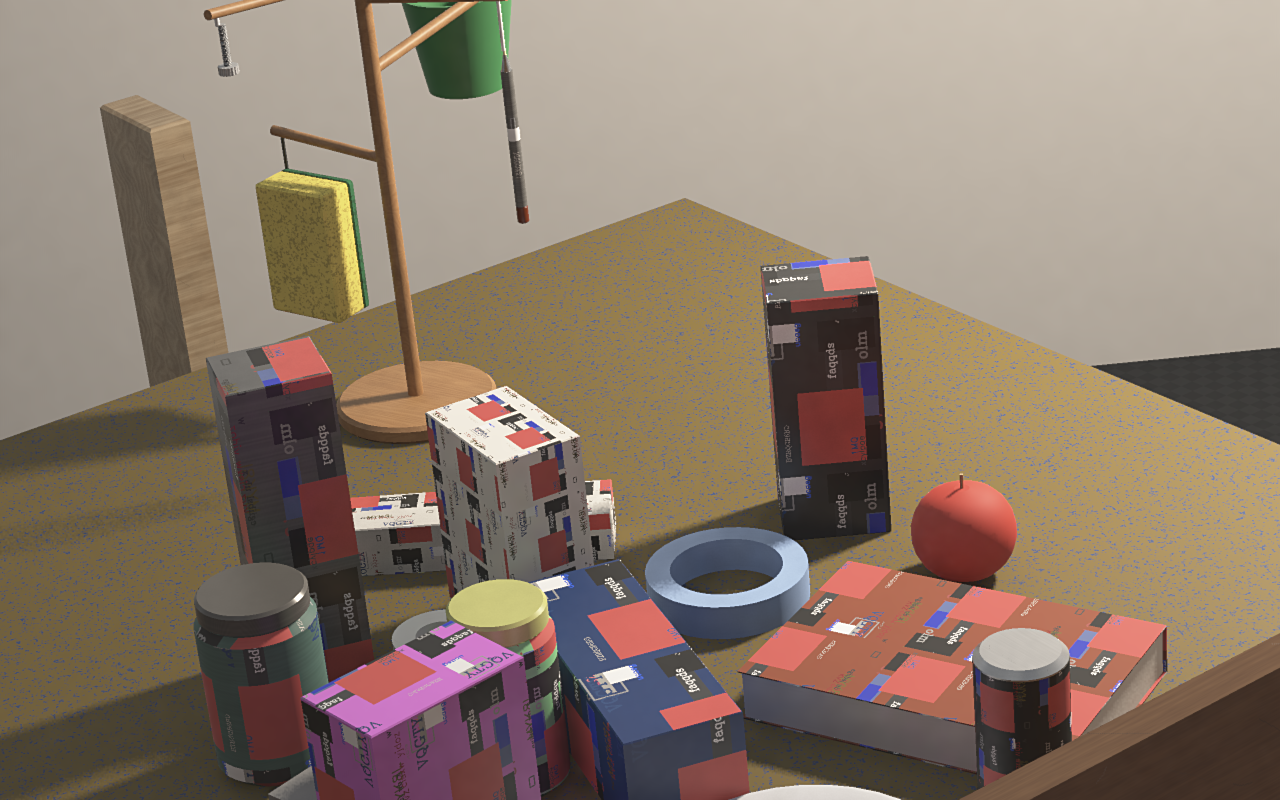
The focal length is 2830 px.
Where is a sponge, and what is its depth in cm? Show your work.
Location: (312, 245)
Edge pixels: (302, 171), (322, 319)
Size in the image = sqrt((322 - 302)**2 + (319 - 171)**2) = 149 px
Actual size ~ 11.5 cm
Distance from the camera = focal length * actual size / size in the image = 2830 * 11.5 / 149 = 218.4 cm
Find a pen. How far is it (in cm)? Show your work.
Location: (514, 141)
Edge pixels: (504, 51), (523, 223)
Size in the image = sqrt((523 - 504)**2 + (223 - 51)**2) = 173 px
Actual size ~ 12.9 cm
Distance from the camera = focal length * actual size / size in the image = 2830 * 12.9 / 173 = 211.0 cm
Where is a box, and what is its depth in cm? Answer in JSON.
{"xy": [507, 491], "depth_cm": 179.1}
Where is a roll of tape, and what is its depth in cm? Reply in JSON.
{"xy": [735, 607], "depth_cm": 184.2}
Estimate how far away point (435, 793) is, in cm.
151.2
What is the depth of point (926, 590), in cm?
181.8
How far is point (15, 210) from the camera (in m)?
4.083
